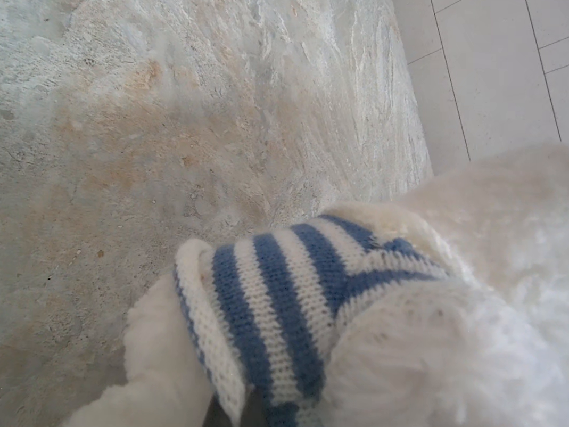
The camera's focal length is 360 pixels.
What's the length of the vector from the surface at (207,283) to the surface at (234,304)? Answer in a sentence.
Answer: The surface at (234,304) lies at a distance from the surface at (207,283) of about 10 millimetres.
Depth to the surface at (234,304), please. Answer in a sentence.
Answer: From the viewpoint of this photo, the surface at (234,304) is 93 millimetres away.
Is the surface at (59,64) nearer the camera than the surface at (195,315), or is it the reverse? Answer in a sentence.
Answer: Comparing the surface at (59,64) with the surface at (195,315), the nearer to the camera is the surface at (195,315).
From where this photo was taken, how far away is the surface at (245,311)? Answer in a sentence.
Answer: From the look of it, the surface at (245,311) is 91 millimetres from the camera.
Please report the distance between the lens and the striped shirt at (266,306). Answer in a sentence.
Answer: Relative to the camera, the striped shirt at (266,306) sits at a depth of 92 millimetres.
How far apart, point to point, are the striped shirt at (266,306) and the surface at (59,64)? Answer in a sentence.
Answer: The segment joining the striped shirt at (266,306) and the surface at (59,64) has a length of 184 millimetres.
Camera-to-surface at (398,251) range? Answer in a sentence.
Answer: From the viewpoint of this photo, the surface at (398,251) is 104 millimetres away.
what depth is the surface at (228,317) at
Answer in a sentence.
Answer: The scene depth at the surface at (228,317) is 91 millimetres.
